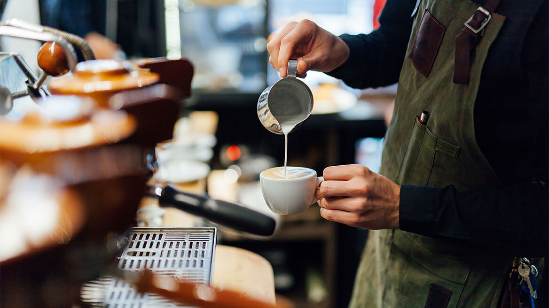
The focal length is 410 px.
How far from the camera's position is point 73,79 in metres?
0.64

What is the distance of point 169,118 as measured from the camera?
561mm

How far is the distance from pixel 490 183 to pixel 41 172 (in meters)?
0.85

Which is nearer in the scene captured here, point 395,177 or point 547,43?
point 547,43

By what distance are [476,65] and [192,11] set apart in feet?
7.87

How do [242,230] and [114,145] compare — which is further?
[242,230]

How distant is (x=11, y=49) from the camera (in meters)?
1.22

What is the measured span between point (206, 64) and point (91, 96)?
8.10 ft

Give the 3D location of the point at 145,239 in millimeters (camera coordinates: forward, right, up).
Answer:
(768, -243, -162)

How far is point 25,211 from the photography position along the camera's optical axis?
40 cm

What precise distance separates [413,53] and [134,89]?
73 cm

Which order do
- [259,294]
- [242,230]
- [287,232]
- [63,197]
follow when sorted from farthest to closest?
[287,232]
[259,294]
[242,230]
[63,197]

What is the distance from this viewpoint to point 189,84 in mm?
898

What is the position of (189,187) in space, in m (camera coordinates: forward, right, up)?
(1.66, -0.35, -0.14)

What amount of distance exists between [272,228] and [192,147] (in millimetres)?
1262

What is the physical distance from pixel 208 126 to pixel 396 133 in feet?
5.04

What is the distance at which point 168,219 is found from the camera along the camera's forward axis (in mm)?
1287

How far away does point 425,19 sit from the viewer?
0.98m

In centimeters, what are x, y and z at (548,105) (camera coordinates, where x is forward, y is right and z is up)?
(81, 55, 10)

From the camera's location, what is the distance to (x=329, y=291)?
8.11ft

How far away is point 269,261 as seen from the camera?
8.73 ft

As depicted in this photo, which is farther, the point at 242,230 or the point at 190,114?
the point at 190,114

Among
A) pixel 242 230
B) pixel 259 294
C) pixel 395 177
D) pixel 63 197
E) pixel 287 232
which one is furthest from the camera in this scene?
pixel 287 232
